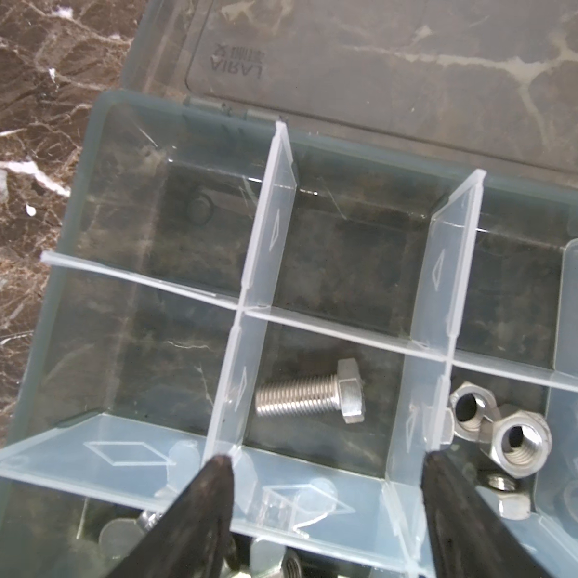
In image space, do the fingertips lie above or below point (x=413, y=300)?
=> In the photo, the fingertips are below point (x=413, y=300).
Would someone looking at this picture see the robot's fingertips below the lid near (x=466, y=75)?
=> Yes.
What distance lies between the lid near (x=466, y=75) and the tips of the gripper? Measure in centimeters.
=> The gap from the gripper tips to the lid near (x=466, y=75) is around 19.4 centimeters.
